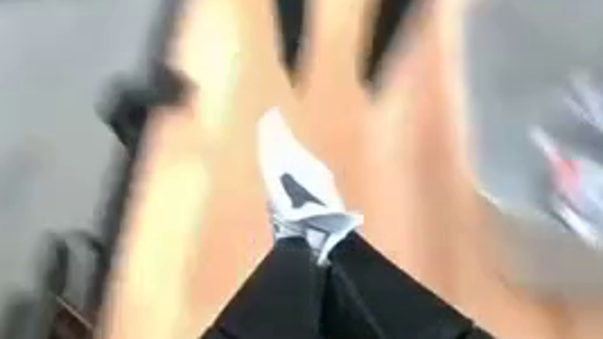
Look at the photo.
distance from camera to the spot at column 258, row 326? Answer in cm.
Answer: 7.4 centimeters
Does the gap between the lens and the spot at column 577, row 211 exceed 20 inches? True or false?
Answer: false
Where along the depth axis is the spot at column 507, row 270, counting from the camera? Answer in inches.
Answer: 13.5 inches
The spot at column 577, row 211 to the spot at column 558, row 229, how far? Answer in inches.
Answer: 2.7 inches
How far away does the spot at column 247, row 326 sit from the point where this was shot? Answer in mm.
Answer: 74 millimeters
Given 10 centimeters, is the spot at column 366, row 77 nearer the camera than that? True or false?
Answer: false
